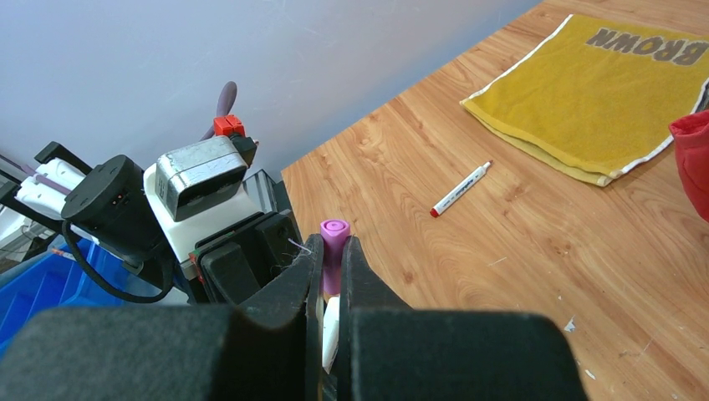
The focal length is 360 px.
In this image, the depth of pixel (332, 146) is roughly 67.2 cm.
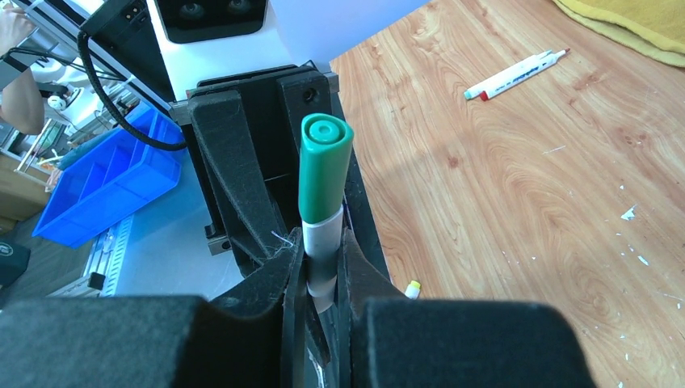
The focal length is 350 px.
In this image, the depth of pixel (367, 176) is roughly 47.1 cm.
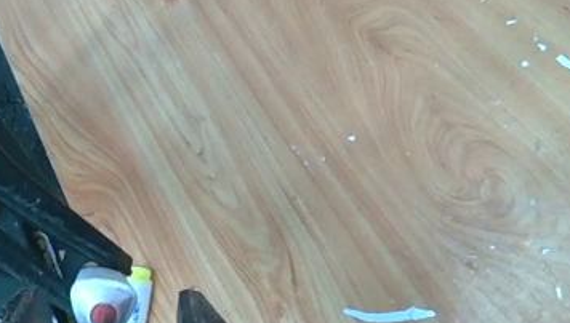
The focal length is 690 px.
In this image, the depth of pixel (447, 167) is roughly 27.1 cm.
